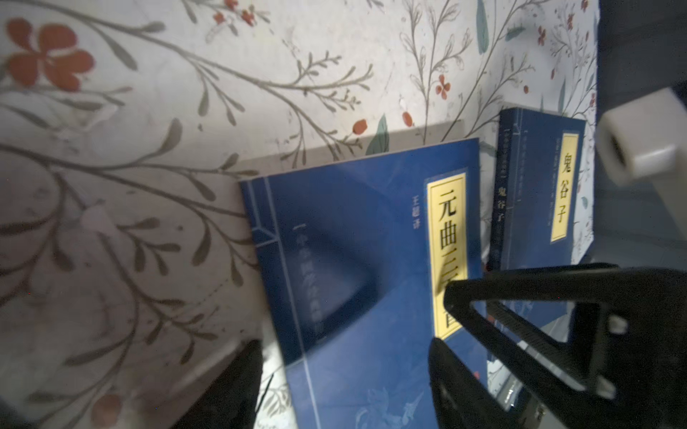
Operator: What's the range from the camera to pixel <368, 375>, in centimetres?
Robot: Looks like 12.3 cm.
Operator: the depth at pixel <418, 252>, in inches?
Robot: 5.2 in from the camera.
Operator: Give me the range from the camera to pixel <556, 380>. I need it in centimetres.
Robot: The depth is 9.4 cm.
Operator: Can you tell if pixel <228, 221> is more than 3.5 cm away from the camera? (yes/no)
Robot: yes
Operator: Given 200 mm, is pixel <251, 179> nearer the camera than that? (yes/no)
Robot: yes
